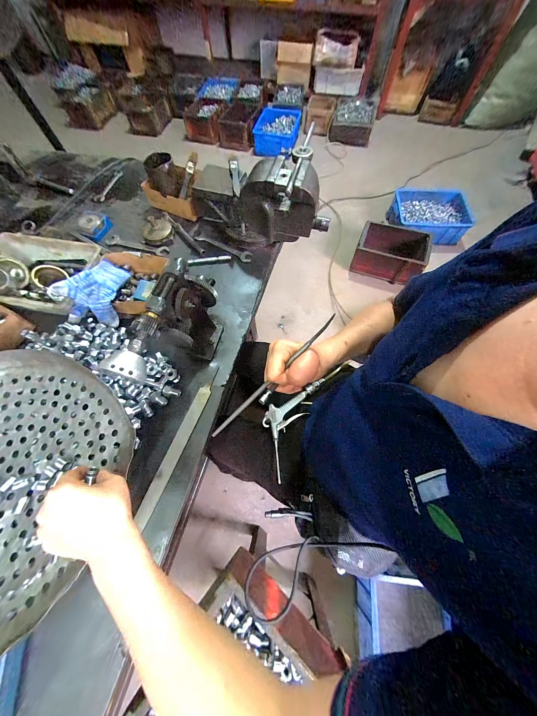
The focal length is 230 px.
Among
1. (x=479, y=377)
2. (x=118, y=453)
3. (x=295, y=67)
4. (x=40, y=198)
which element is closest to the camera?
(x=479, y=377)

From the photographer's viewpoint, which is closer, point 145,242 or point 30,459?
point 30,459

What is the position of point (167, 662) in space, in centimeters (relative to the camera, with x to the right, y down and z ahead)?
(-7.8, 23.4, 17.4)

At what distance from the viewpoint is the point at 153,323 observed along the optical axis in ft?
1.01

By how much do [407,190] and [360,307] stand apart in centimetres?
95.5

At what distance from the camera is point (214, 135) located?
1.76 metres

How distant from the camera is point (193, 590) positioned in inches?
29.23

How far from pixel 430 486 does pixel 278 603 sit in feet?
1.39

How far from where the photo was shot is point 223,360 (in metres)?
0.47

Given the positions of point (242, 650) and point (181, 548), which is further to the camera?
point (181, 548)

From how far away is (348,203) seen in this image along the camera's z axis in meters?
1.60

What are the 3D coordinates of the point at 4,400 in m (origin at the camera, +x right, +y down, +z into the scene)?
(-0.436, 0.070, 0.373)

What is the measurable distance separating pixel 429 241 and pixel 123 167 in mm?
1418

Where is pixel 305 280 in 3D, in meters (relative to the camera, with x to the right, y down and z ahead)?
(0.213, -0.448, 1.310)

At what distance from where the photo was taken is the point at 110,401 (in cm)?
37.6

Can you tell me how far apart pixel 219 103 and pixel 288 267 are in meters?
1.66

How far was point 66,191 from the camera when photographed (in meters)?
0.68

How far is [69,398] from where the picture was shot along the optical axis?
0.38 meters

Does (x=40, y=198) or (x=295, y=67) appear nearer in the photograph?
(x=40, y=198)

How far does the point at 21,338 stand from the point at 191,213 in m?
0.49

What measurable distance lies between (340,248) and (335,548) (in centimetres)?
165.4

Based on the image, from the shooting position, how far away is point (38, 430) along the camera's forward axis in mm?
368

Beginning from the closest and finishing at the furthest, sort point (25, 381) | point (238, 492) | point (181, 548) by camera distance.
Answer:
point (25, 381) < point (181, 548) < point (238, 492)
